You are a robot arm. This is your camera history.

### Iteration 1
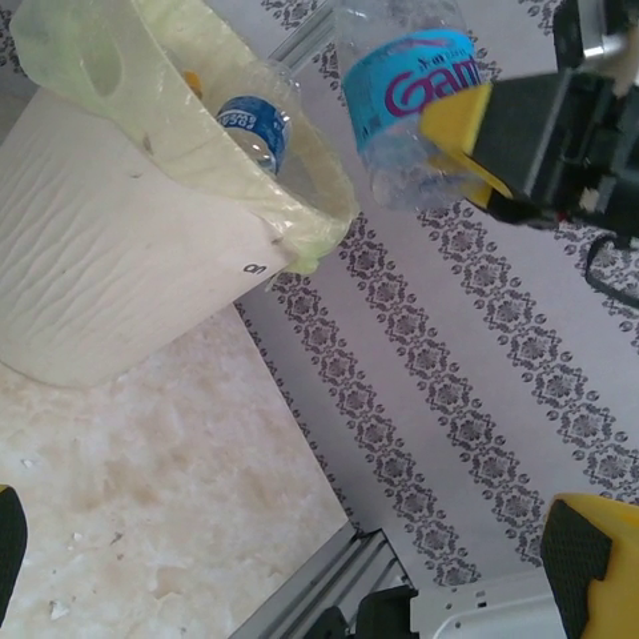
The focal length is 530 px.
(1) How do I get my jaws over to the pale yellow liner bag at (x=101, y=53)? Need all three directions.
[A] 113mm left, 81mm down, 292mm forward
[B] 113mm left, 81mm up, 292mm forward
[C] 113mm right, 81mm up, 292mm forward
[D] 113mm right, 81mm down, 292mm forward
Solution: [B] 113mm left, 81mm up, 292mm forward
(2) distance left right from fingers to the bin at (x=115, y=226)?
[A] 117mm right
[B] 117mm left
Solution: [B] 117mm left

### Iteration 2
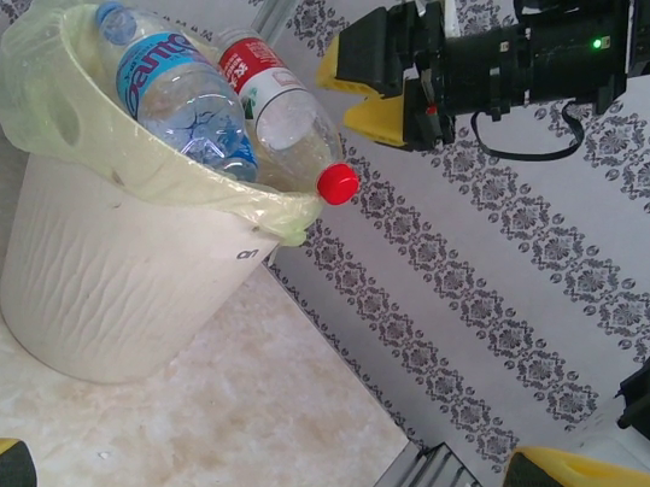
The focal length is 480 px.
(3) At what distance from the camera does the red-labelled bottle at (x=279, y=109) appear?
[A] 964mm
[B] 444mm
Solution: [B] 444mm
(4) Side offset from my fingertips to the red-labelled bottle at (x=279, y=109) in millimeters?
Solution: 10mm right

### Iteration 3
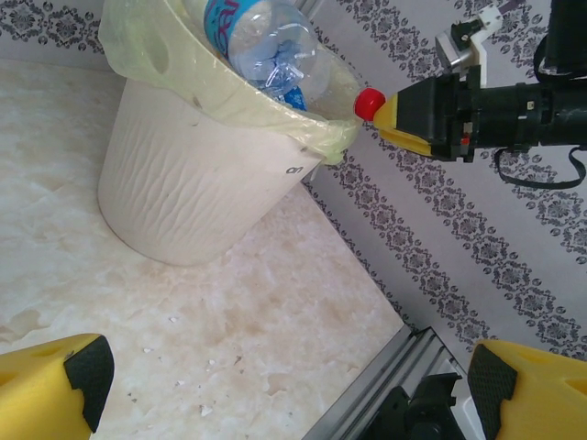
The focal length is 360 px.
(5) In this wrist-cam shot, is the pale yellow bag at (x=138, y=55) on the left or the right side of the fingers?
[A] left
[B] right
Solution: [A] left

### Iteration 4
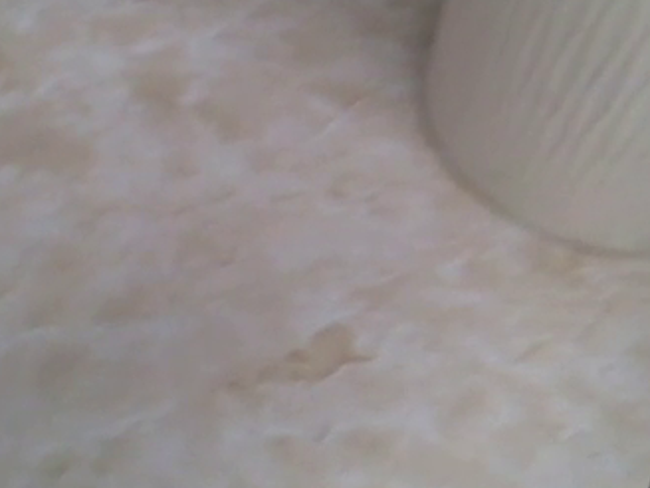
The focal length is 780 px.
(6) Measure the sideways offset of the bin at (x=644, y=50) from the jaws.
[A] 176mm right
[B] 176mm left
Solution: [A] 176mm right
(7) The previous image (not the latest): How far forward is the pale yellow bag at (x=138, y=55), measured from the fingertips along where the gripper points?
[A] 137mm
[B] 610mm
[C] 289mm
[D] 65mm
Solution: [C] 289mm
